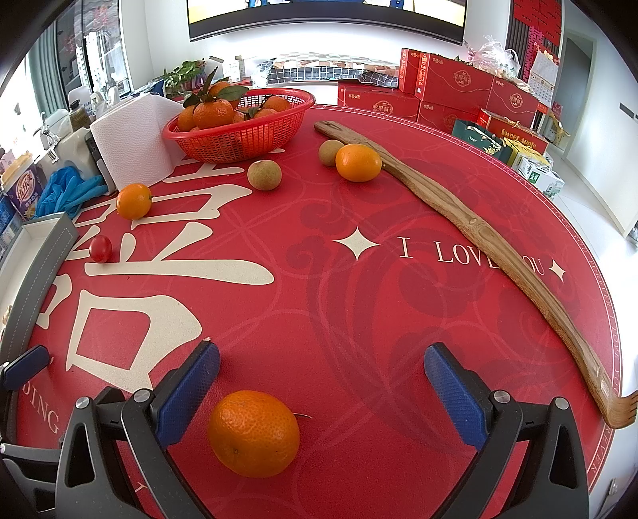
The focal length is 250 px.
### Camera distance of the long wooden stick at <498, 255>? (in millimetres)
approximately 142 mm

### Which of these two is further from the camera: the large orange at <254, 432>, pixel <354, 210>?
pixel <354, 210>

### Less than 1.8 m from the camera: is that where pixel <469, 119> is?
yep

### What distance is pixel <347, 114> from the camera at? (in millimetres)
approximately 316 mm

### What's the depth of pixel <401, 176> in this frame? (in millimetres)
approximately 197 mm

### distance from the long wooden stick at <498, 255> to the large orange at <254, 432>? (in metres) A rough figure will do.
approximately 0.18 m

